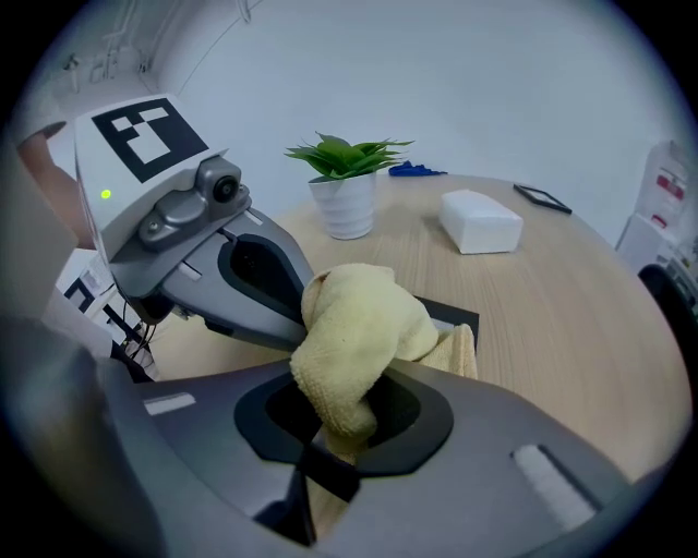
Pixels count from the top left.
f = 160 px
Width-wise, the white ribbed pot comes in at 8.4cm.
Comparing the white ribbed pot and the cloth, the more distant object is the white ribbed pot.
